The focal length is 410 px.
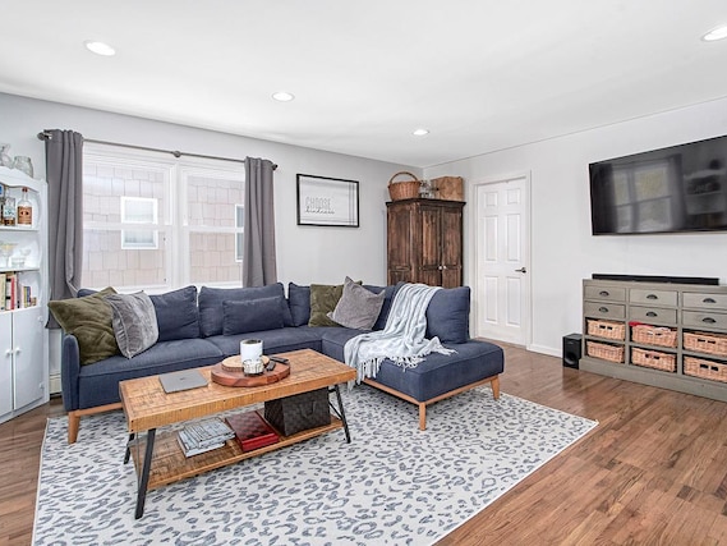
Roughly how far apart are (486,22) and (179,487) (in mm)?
2945

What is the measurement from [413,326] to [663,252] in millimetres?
2465

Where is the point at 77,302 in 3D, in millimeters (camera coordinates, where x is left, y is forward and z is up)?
(2016, 2906, -207)

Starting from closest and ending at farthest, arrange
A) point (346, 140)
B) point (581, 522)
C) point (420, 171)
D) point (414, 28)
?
point (581, 522) < point (414, 28) < point (346, 140) < point (420, 171)

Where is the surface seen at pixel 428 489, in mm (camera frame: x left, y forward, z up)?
(-330, 2064, -1089)

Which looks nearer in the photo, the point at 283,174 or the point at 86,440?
the point at 86,440

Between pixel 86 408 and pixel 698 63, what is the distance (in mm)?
4614

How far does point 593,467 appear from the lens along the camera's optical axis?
2249 mm

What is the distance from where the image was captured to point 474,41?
2.43 meters

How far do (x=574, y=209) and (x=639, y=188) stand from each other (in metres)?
0.73

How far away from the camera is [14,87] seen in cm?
314

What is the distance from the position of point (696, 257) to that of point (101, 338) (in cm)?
482

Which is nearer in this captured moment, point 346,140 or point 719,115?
point 719,115

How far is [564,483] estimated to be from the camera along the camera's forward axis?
210 cm

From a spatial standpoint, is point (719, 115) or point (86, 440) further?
point (719, 115)

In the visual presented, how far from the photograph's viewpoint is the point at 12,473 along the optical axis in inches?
88.4

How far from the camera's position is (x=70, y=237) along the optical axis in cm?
338

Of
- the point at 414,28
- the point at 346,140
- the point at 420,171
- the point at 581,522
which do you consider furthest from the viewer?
the point at 420,171

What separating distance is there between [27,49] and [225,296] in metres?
2.21

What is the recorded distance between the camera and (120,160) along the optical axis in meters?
3.76

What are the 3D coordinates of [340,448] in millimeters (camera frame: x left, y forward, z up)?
(138, 2488, -1062)

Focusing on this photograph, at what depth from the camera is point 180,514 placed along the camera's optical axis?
1.89 m

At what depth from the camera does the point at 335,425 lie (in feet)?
8.32
